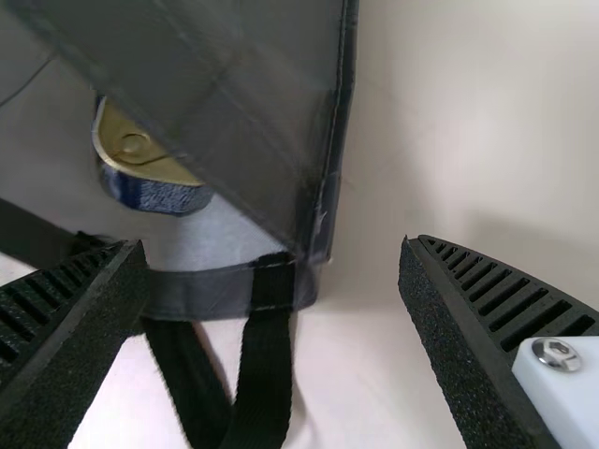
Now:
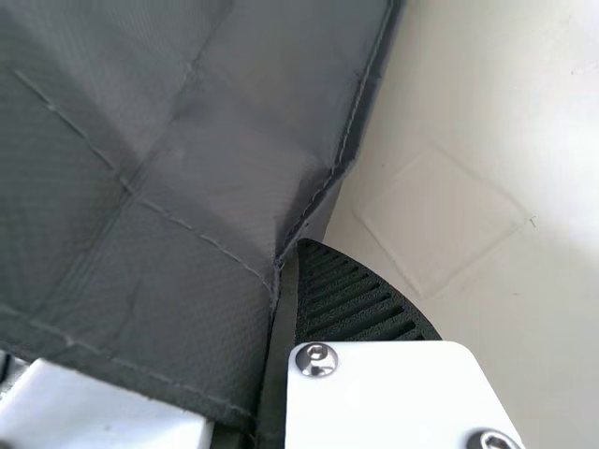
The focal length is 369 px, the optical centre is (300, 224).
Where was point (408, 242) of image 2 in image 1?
[345, 150]
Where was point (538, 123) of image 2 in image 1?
[439, 60]
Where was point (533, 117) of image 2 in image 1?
[435, 56]
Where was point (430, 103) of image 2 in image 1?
[360, 44]
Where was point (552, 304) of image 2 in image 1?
[444, 180]
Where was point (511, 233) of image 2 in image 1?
[419, 137]
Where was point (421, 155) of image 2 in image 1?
[354, 85]
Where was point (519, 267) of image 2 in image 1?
[424, 159]
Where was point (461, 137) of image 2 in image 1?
[384, 70]
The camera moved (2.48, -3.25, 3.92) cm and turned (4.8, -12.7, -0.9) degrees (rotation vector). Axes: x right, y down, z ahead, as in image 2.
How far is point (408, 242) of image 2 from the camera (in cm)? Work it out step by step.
Same point in image 1: (345, 150)
Lens distortion: small
With the camera's turn undone = (345, 150) rotated by (-4.8, 12.7, 0.9) degrees = (432, 180)
Disparity in y = 180 - 242 = -62 px
Pixels from centre = 180 - 224 = -44 px
Depth = (focal length * move down - pixels from centre * move ahead) / disparity = (369 * (-3.25) - (-44) * 3.92) / (-62) = (-1199.25 - (-172.48)) / (-62) = -1026.77 / (-62) = 16.6 cm
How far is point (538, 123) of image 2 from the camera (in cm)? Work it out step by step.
Same point in image 1: (439, 60)
Lens distortion: small
With the camera's turn undone = (439, 60) rotated by (-4.8, 12.7, 0.9) degrees = (538, 82)
Disparity in y = 82 - 123 = -41 px
Pixels from centre = 82 - 224 = -142 px
Depth = (focal length * move down - pixels from centre * move ahead) / disparity = (369 * (-3.25) - (-142) * 3.92) / (-41) = (-1199.25 - (-556.64)) / (-41) = -642.61 / (-41) = 15.7 cm
